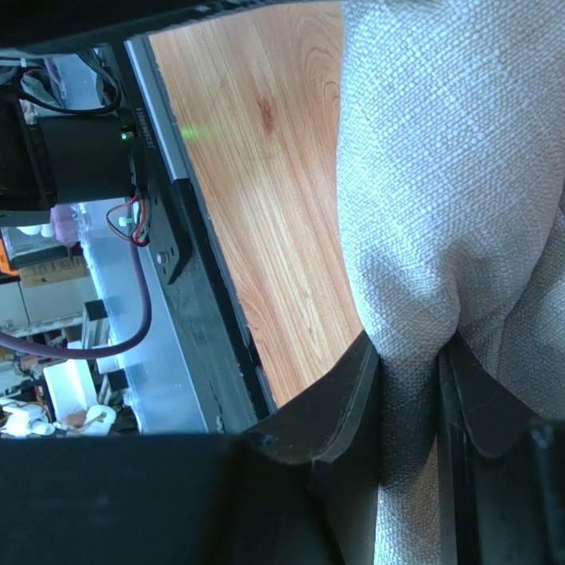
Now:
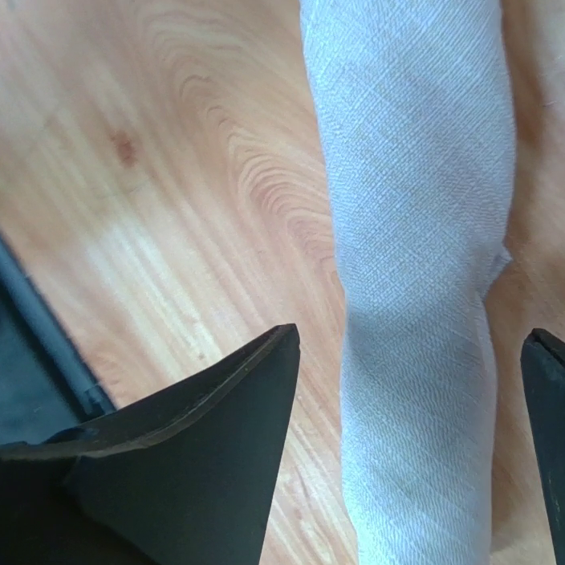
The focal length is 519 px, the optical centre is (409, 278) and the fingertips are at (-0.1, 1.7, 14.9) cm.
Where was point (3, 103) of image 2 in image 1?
[198, 63]
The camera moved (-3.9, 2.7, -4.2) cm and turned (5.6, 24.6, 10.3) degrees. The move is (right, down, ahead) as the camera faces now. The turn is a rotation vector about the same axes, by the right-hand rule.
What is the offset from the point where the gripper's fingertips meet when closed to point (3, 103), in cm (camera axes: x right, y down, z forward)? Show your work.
Same point in image 1: (198, 63)
Lens distortion: small
Without the rotation = (198, 63) rotated by (-5.6, -24.6, -10.3) degrees = (-173, 133)
Shift in x = -173 - 3 = -176 px
Pixels from centre = -173 - 409 = -582 px
Depth = (focal length * move right - pixels from centre * move ahead) / shift = (519 * (-3.9) - (-582) * (-4.2)) / (-176) = (-2024.1 - 2444.4) / (-176) = -4468.5 / (-176) = 25.4 cm
Right of the camera ≈ -20.2 cm
Down from the camera ≈ -8.7 cm
From the fingertips = (right, down, depth) - fingertips = (-20.2, -8.7, 25.4) - (-0.1, 1.7, 14.9) = (-20.1, -10.4, 10.5) cm
Between the fingers? no
